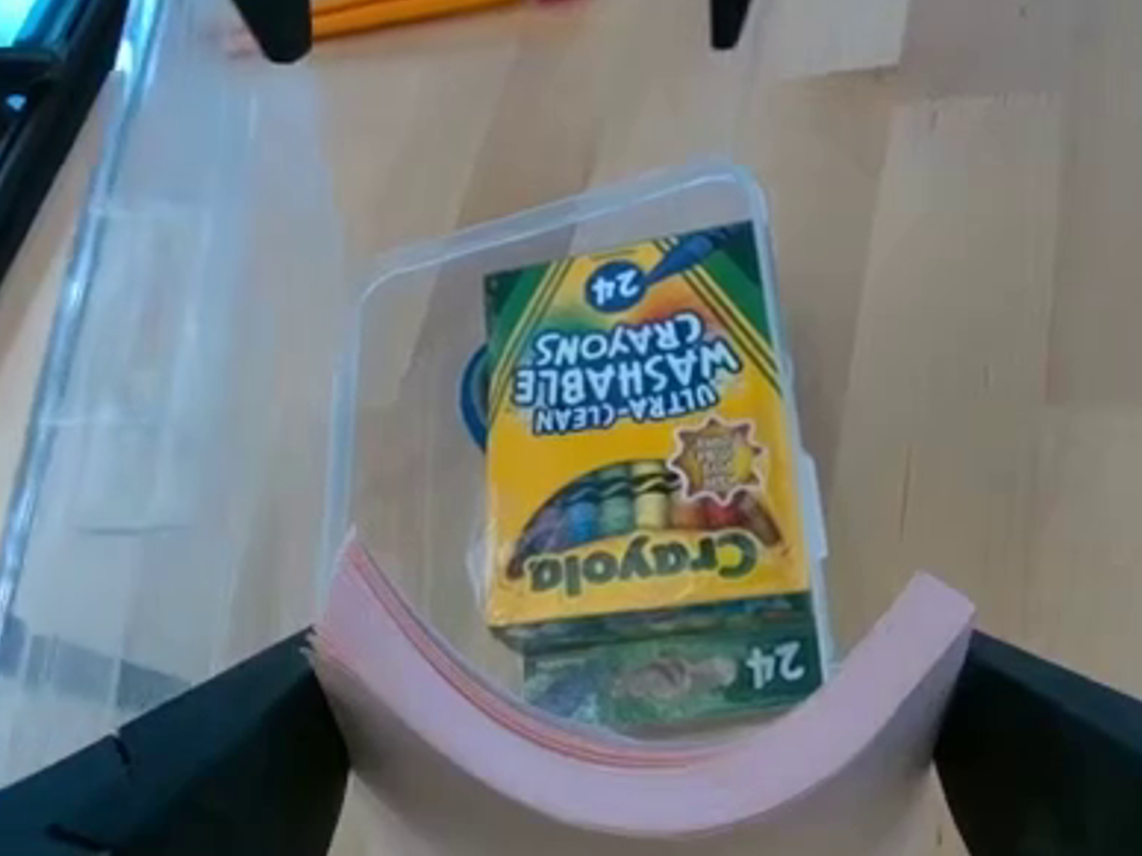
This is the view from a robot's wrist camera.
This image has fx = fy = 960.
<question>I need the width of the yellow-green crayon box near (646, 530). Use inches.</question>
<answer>2.8</answer>
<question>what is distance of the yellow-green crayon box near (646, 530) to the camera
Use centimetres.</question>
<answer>21.1</answer>
